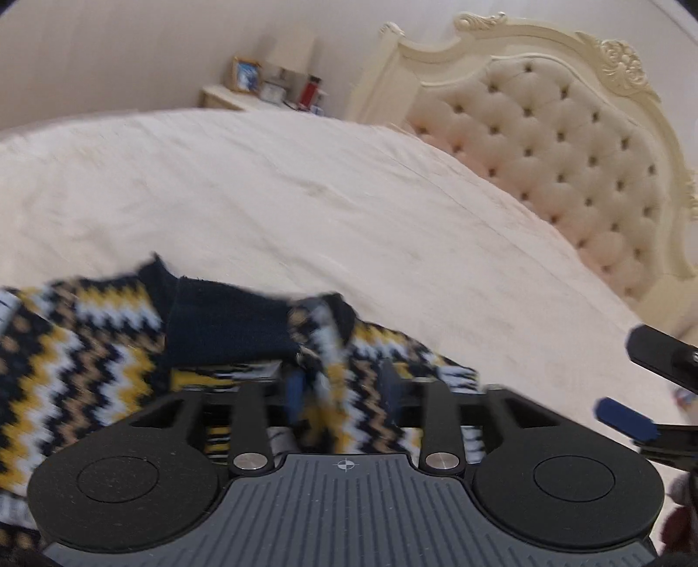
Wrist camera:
> depth of the spot at (371, 300)
Give it in cm. Answer in a sentence.
In camera coordinates, the spot at (371, 300) has a depth of 35.7 cm.
> Which is the more distant of the spot at (168, 89) and the spot at (200, 205)? Answer in a sentence.
Measured from the camera, the farther of the spot at (168, 89) and the spot at (200, 205) is the spot at (168, 89).
> Compare the spot at (252, 69) with the spot at (155, 248): which one is closer to the camera? Answer in a sentence.
Between the spot at (252, 69) and the spot at (155, 248), the one more in the foreground is the spot at (155, 248).
> checking depth order, the spot at (71, 208) or the spot at (453, 305) nearer the camera? Answer in a sentence.
In this photo, of the spot at (71, 208) and the spot at (453, 305), the one closer to the camera is the spot at (71, 208).
